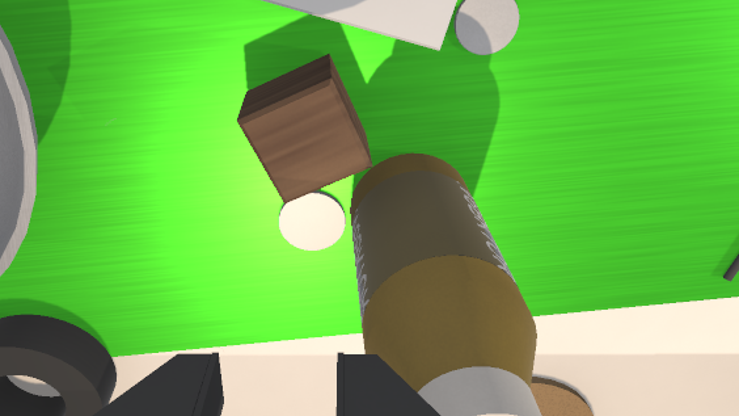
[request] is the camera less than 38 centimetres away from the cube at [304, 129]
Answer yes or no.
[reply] yes
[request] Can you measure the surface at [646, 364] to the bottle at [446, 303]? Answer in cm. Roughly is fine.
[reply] about 18 centimetres
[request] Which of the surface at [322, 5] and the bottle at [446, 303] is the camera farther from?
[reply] the surface at [322, 5]
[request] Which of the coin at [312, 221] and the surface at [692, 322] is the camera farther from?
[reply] the surface at [692, 322]
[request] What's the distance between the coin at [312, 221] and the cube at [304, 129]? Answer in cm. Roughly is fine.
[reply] about 6 centimetres
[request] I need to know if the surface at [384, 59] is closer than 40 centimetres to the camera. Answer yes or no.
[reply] yes
